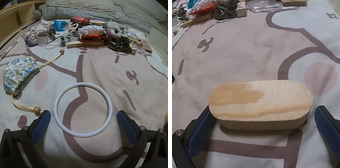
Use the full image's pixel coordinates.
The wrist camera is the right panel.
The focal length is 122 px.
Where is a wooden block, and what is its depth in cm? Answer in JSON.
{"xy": [260, 101], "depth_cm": 8.7}
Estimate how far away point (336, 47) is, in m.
0.151
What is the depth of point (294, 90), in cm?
9.0
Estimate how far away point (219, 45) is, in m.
0.171
